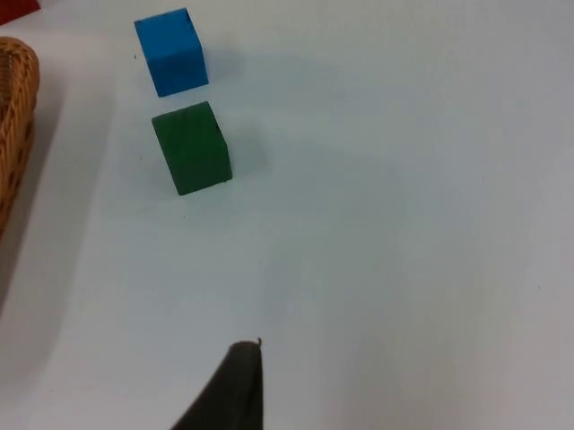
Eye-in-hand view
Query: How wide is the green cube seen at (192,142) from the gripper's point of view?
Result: Approx. 4.7 cm.
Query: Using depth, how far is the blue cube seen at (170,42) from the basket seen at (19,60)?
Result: Approx. 12.3 cm.
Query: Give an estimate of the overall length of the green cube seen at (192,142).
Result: Approx. 6.7 cm.
